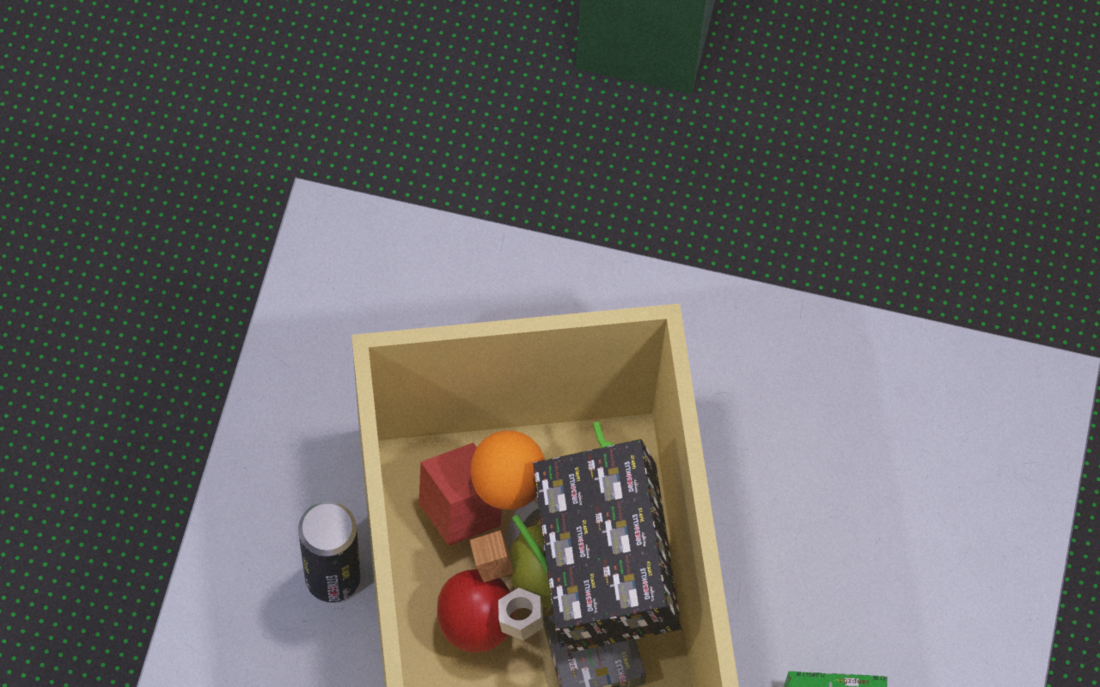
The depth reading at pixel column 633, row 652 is 8.8ft.
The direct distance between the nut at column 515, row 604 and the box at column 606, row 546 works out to 0.4ft.
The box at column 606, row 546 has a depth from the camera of 8.4ft.
